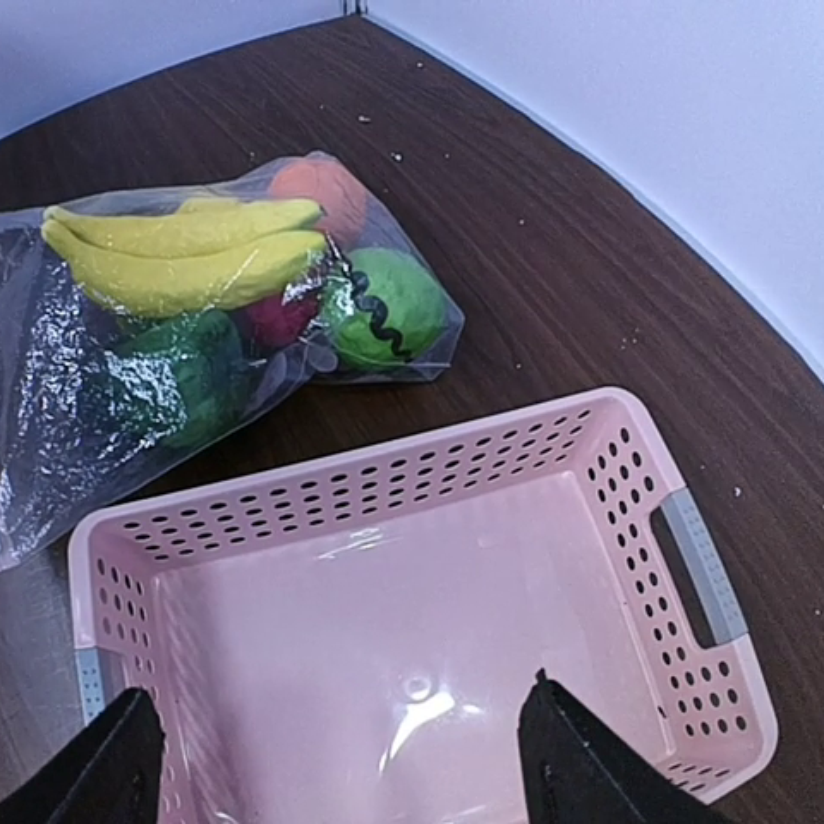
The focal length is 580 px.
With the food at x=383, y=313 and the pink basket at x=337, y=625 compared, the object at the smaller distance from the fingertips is the pink basket.
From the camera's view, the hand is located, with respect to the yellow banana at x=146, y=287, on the right.
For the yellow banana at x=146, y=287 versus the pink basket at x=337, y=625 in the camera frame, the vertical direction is up.
